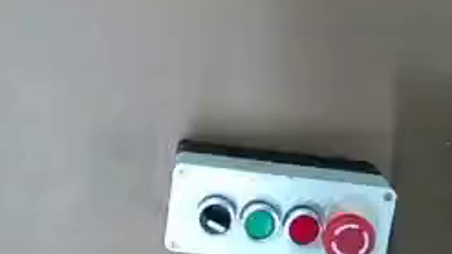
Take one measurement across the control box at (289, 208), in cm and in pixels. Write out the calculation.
True size ≈ 16.8 cm
Endpoints: (171, 195), (391, 220)
Size in the image = √((391 − 171)² + (220 − 195)²) = 221 px
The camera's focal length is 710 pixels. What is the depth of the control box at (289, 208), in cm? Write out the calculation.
Depth = focal length × true size ÷ size in the image = 710 × 16.8 ÷ 221 = 54.0 cm
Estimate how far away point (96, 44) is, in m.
0.582
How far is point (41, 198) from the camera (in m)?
0.606
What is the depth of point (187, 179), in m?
0.535
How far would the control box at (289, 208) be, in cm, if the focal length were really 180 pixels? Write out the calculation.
Depth = focal length × true size ÷ size in the image = 180 × 16.8 ÷ 221 = 13.7 cm
